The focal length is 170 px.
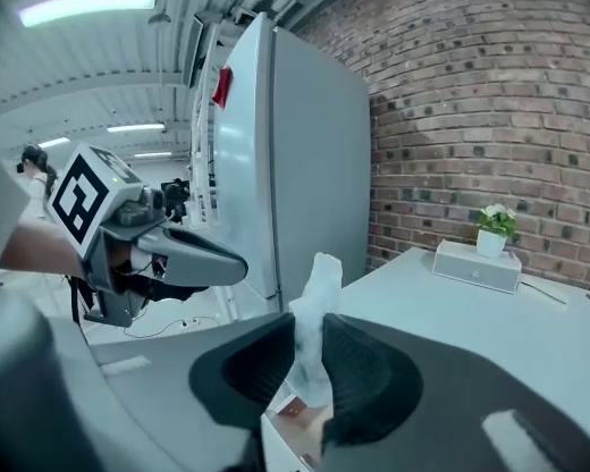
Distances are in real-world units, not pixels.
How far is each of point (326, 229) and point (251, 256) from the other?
0.855 ft

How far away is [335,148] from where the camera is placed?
0.527m

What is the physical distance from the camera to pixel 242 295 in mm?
694

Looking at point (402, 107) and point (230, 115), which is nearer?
point (230, 115)

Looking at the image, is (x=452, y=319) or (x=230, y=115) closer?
(x=452, y=319)

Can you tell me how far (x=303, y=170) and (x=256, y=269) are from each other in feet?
1.006

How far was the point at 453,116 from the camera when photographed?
39.0cm

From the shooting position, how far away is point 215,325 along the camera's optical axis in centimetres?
122.7

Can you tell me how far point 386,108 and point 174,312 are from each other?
2103 mm

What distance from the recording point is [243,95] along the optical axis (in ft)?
1.243

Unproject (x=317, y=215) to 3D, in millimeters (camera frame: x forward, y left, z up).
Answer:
(535, -70, 66)

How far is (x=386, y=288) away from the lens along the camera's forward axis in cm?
38.0

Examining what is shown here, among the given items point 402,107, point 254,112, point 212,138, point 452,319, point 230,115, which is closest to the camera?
point 452,319

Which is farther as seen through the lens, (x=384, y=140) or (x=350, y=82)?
(x=384, y=140)

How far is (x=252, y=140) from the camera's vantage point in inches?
14.43

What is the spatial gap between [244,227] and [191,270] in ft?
1.221

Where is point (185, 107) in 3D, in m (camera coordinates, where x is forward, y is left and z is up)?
(2.603, 2.203, 2.476)

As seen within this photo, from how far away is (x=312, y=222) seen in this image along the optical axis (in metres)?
0.530

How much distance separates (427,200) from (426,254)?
21.8cm

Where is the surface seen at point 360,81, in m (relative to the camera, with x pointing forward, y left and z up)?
(0.540, -0.262, 0.660)

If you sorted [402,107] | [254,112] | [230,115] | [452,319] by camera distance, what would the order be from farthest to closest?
[402,107]
[230,115]
[254,112]
[452,319]

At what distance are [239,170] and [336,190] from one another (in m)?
0.319

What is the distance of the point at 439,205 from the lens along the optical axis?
51.8 centimetres
